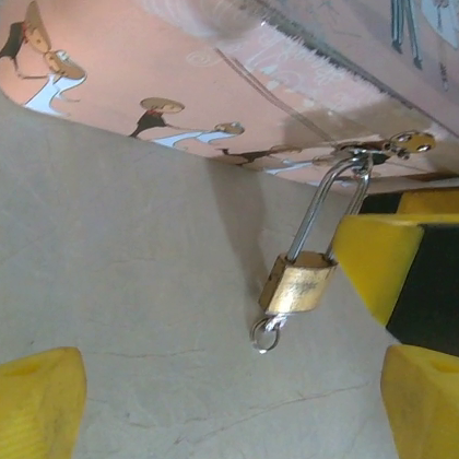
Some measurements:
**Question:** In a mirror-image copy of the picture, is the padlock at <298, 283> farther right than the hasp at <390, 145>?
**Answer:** yes

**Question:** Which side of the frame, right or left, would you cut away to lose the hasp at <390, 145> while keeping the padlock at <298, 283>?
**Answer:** right

